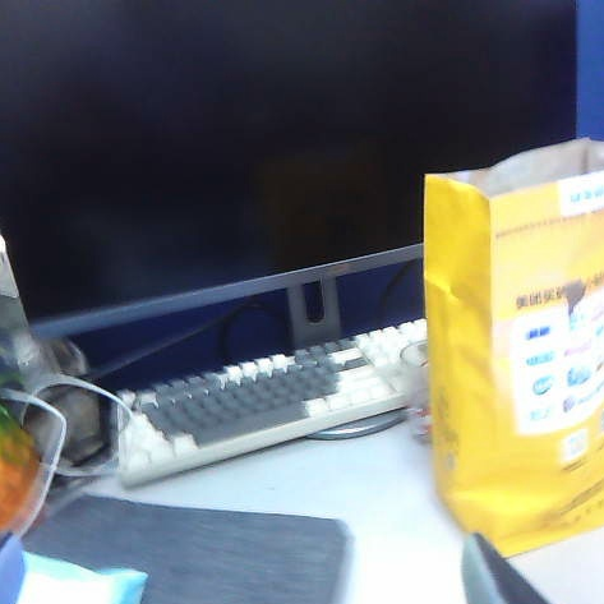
[request] What's the approach-axis offset to the bag near (553, 332) from the fingertips? Tell me briefly.
[reply] Approx. 25.2 cm.
[request] In which lateral direction, left or right, does the bag near (553, 332) sit relative to the gripper? Tell me briefly.
[reply] The bag near (553, 332)? right.
